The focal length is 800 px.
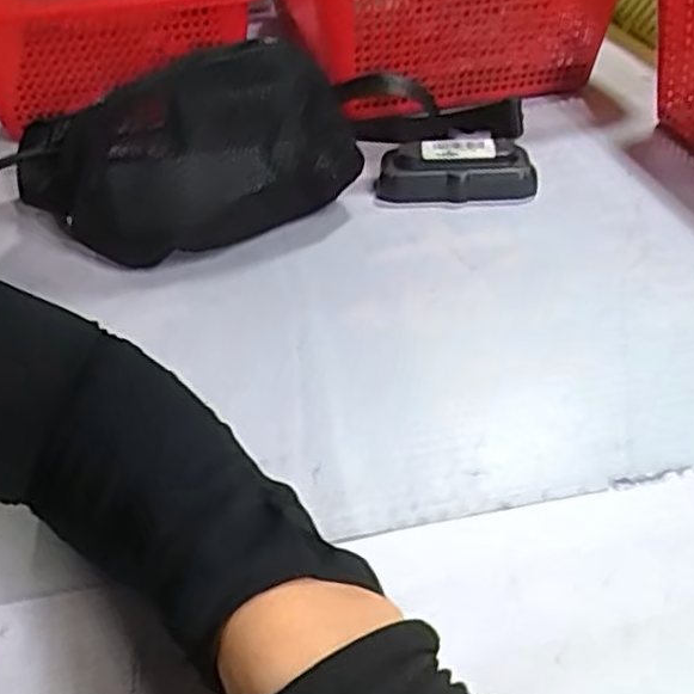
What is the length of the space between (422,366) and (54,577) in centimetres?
20.4

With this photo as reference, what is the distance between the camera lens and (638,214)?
1.778 ft

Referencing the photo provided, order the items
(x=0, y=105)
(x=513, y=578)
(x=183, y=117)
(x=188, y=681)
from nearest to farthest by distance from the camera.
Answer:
(x=188, y=681), (x=513, y=578), (x=183, y=117), (x=0, y=105)

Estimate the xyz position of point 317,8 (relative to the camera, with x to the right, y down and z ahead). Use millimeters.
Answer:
(-21, -247, 607)

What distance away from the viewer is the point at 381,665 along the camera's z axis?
0.179 meters

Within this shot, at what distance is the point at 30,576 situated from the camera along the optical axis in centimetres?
32.6

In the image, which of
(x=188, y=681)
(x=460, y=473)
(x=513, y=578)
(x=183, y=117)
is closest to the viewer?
(x=188, y=681)

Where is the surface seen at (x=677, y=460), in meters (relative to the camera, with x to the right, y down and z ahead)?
(0.151, 0.052, 0.357)

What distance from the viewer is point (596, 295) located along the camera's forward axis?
1.526 ft

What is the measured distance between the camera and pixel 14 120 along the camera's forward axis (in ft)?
2.128

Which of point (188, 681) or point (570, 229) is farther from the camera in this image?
point (570, 229)

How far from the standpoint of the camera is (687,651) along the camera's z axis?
28.5 centimetres

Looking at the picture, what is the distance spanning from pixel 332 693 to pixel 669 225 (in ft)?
1.490

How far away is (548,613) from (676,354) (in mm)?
182

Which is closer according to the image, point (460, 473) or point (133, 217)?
point (460, 473)

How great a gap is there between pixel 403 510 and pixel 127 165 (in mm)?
288

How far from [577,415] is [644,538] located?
7.8cm

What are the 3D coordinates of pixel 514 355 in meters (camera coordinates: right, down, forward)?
(0.090, 0.005, 0.430)

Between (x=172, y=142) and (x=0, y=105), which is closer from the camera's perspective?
(x=172, y=142)

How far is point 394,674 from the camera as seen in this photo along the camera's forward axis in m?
0.179

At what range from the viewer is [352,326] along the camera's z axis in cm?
46.0

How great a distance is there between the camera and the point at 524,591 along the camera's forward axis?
30.9cm

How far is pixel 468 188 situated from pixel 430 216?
0.126 ft
